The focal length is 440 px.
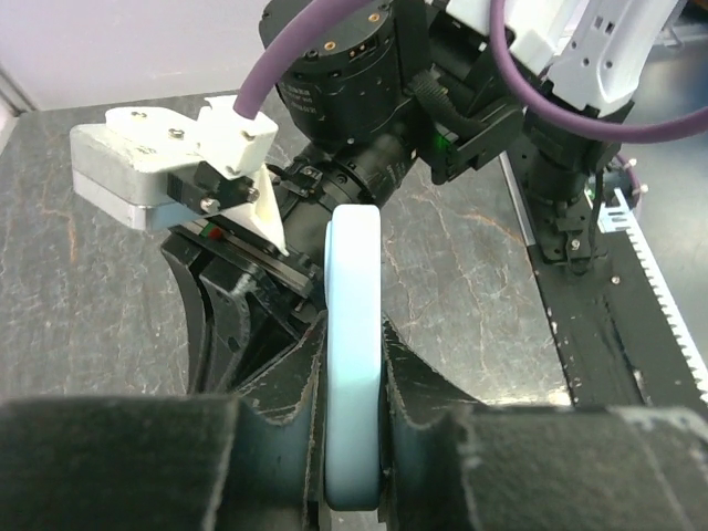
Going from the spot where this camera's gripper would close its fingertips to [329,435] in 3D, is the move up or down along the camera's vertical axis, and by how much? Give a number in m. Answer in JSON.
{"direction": "down", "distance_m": 0.017}

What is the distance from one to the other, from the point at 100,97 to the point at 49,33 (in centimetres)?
10.7

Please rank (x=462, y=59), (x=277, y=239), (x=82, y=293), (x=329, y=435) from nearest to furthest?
(x=329, y=435) → (x=277, y=239) → (x=462, y=59) → (x=82, y=293)

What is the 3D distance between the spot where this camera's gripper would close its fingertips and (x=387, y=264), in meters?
0.341

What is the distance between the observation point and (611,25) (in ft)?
1.080

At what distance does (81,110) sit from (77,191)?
2.156ft

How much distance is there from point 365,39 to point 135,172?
0.328 ft

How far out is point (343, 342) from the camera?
0.096 metres

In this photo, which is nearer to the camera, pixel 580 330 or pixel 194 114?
pixel 580 330

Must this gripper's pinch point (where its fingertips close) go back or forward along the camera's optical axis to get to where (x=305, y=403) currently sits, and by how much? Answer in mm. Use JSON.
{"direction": "back", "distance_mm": 72}

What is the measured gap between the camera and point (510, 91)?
9.47 inches

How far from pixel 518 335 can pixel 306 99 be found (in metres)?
0.338

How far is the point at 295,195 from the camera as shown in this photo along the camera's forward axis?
0.218 meters

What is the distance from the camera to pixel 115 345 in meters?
0.461

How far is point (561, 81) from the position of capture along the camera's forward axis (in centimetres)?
37.8

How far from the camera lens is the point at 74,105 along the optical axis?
71.8cm

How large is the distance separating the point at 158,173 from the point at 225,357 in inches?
4.28

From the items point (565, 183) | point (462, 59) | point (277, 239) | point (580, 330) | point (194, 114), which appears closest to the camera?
point (277, 239)

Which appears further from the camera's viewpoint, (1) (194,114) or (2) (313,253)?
(1) (194,114)

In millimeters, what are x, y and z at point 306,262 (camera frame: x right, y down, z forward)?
(-23, -2, 188)

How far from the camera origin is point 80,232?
1.783 feet

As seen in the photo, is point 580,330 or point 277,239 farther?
point 580,330

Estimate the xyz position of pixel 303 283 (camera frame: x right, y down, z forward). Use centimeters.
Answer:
(-2.4, 0.7, 18.0)

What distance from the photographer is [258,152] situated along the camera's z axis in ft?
0.451

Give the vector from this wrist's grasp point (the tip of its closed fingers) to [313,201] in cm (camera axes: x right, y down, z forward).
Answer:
(-2.2, -5.1, 6.9)

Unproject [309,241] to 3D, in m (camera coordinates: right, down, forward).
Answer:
(-0.025, -0.012, 0.212)

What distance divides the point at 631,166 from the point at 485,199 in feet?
0.588
